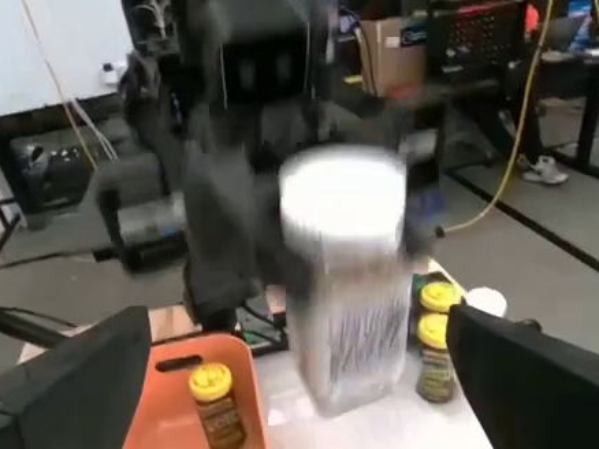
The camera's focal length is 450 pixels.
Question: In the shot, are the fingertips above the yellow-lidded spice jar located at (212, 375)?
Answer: Yes.

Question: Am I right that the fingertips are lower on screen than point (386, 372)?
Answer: No.

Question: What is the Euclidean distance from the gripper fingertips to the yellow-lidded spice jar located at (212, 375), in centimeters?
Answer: 41.8 cm.

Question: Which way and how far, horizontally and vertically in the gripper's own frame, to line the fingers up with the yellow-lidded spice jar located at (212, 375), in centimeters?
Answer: 6.2 cm to the left, 25.5 cm down.

